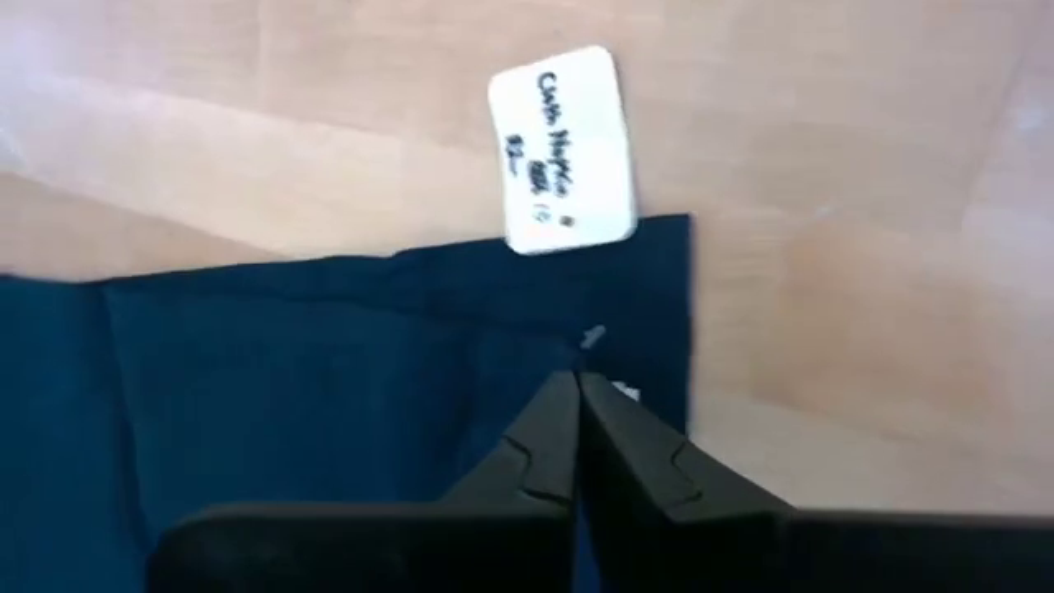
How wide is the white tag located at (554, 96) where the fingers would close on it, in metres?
0.035 m.

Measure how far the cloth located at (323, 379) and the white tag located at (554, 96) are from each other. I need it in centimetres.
12.4 cm.

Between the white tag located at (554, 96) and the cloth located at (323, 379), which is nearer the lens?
The white tag.

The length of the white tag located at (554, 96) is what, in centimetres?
5.0 cm.

